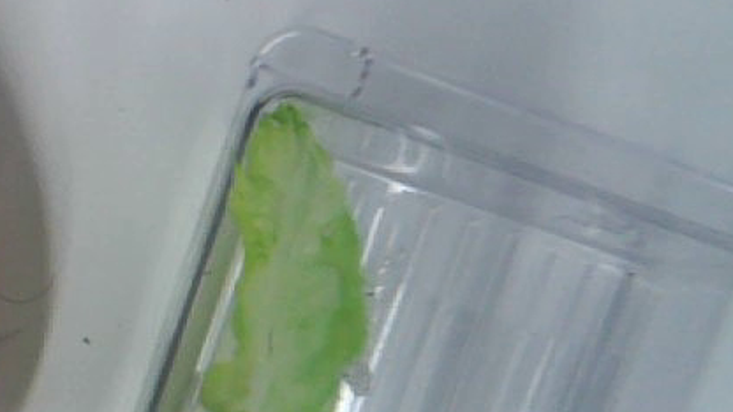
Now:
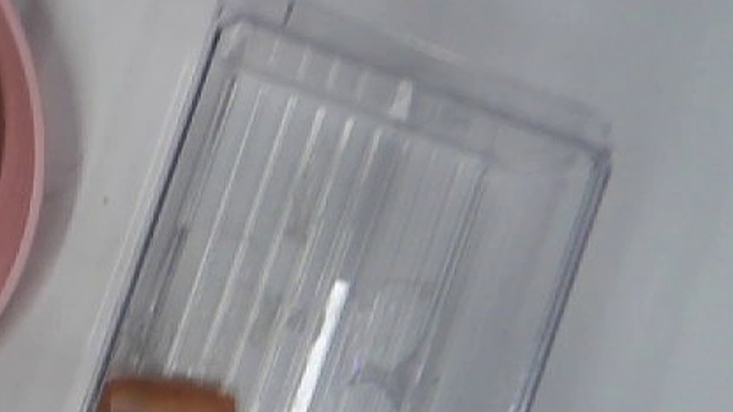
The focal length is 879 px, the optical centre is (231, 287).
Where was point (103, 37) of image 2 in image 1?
[79, 110]
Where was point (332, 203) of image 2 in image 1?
[408, 332]
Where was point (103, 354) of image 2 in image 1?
out of view
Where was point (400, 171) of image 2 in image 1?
[505, 284]
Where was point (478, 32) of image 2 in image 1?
[619, 86]
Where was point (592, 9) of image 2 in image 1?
out of view
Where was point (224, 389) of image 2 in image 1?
out of view
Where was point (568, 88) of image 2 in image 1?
out of view
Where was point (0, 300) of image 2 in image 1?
out of view
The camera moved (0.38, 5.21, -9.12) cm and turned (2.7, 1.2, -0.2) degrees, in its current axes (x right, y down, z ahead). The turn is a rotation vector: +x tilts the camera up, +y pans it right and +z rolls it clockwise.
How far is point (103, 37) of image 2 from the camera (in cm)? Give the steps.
Match in image 1: (79, 110)
Lens distortion: small
Corrected for the turn = (79, 110) rotated by (-2.7, -1.2, 0.2) degrees = (62, 152)
Disparity in y = 152 - 37 = 115 px
Pixels from centre = 152 - 287 = -135 px
Depth = (focal length * move down - pixels from centre * move ahead) / disparity = (879 * 5.21 - (-135) * (-9.12)) / 115 = (4579.59 - 1231.2) / 115 = 3348.39 / 115 = 29.1 cm
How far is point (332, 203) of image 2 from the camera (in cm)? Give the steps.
Match in image 1: (408, 332)
Lens distortion: small
Corrected for the turn = (408, 332) rotated by (-2.7, -1.2, 0.2) degrees = (389, 374)
Disparity in y = 374 - 203 = 171 px
Pixels from centre = 374 - 287 = 87 px
Depth = (focal length * move down - pixels from centre * move ahead) / disparity = (879 * 5.21 - 87 * (-9.12)) / 171 = (4579.59 - (-793.44)) / 171 = 5373.03 / 171 = 31.4 cm
